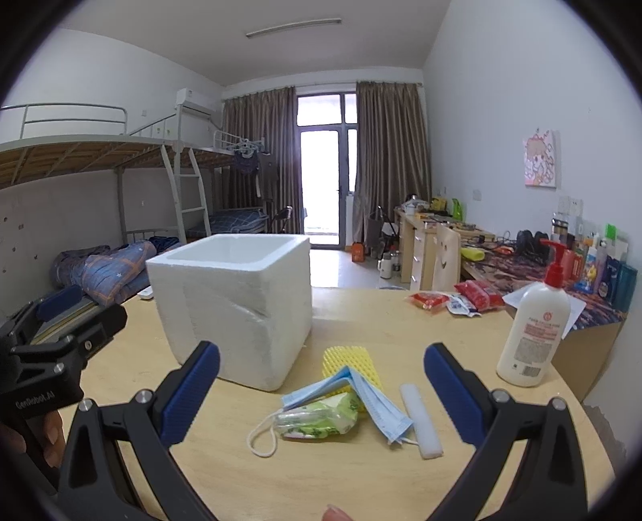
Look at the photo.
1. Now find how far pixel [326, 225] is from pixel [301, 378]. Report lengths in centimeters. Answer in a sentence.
The distance from pixel [301, 378] to pixel [326, 225] is 371.9 cm.
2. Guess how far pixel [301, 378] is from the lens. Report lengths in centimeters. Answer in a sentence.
The camera sees pixel [301, 378] at a depth of 30.0 cm.
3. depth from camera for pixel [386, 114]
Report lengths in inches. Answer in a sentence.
In camera coordinates, pixel [386, 114] has a depth of 118.5 in.
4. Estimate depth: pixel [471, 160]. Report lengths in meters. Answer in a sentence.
From where the picture was taken, pixel [471, 160] is about 1.724 m away.
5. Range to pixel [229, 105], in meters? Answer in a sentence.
The depth of pixel [229, 105] is 3.308 m.
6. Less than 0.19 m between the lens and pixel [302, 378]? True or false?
false
